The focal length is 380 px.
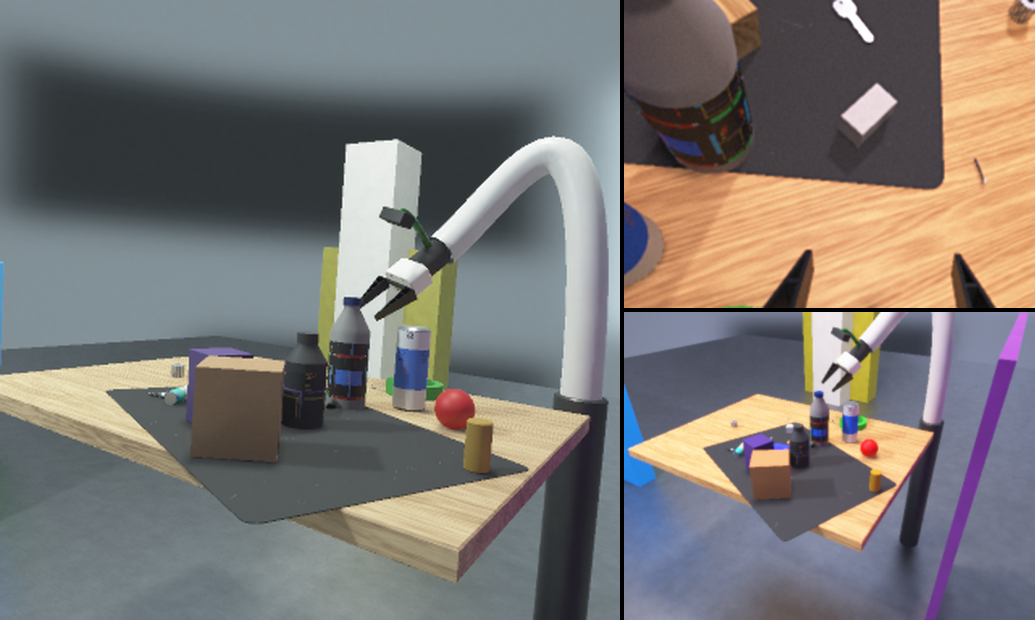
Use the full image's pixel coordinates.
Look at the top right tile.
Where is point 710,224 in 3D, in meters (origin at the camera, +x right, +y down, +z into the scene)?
(-0.088, 0.056, 0.303)

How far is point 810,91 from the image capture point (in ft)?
1.162

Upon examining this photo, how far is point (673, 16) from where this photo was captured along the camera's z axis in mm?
189

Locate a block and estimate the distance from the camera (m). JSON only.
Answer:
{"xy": [867, 115], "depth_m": 0.322}

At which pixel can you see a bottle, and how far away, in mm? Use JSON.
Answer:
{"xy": [666, 42], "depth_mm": 193}

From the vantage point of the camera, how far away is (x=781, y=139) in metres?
0.334

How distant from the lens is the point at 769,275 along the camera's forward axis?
292 mm

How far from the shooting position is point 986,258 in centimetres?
31.0

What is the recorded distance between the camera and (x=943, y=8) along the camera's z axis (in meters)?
0.409

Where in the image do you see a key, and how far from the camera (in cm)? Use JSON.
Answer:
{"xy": [850, 14], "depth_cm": 38.7}

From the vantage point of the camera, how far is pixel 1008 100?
374 mm

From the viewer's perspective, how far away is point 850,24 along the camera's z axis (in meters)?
0.386
